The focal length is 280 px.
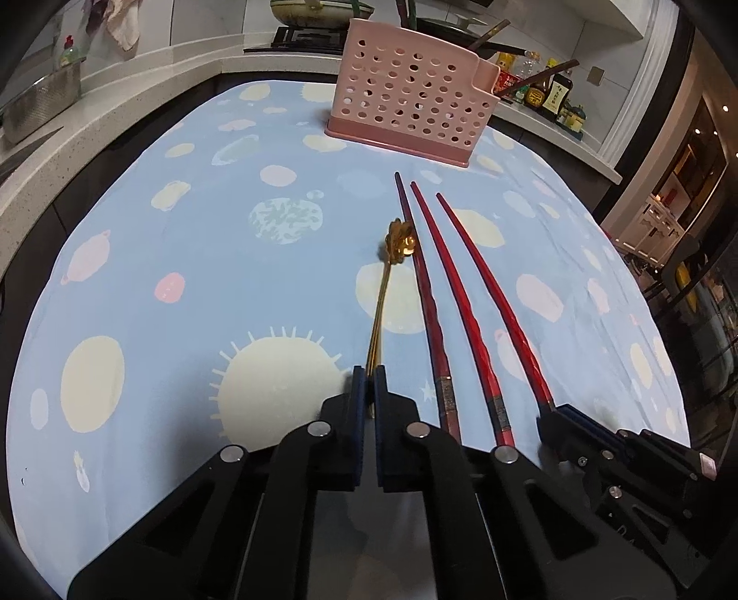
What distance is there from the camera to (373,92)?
24.3 cm

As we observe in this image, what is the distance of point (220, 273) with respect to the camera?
0.144 meters

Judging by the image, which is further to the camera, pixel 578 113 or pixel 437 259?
pixel 578 113

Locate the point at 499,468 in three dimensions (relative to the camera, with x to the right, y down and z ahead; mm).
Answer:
(35, 45, 60)

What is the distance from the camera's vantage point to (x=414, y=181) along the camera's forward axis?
10.00 inches

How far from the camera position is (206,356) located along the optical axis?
4.59 inches

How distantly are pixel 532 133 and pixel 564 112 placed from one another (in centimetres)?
46.2

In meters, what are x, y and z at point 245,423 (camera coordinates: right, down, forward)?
(-0.053, 0.053, 0.105)

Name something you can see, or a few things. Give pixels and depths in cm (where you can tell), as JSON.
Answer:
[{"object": "gold flower-bowl spoon", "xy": [399, 242], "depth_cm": 17.3}, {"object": "blue spotted cloth", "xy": [184, 286], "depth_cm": 13.3}, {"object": "metal colander", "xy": [41, 101]}, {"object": "pink perforated utensil holder", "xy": [410, 96], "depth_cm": 24.4}]

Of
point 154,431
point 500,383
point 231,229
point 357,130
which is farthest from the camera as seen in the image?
point 357,130

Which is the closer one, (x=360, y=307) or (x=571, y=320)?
(x=360, y=307)

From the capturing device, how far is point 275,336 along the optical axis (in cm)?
13.2

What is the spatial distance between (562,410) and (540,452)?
0.027m

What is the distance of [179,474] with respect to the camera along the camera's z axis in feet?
0.270

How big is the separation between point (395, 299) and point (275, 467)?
0.117 m

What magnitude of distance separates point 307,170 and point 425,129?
0.155 meters

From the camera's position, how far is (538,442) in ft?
0.408

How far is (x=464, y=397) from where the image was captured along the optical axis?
0.135 m
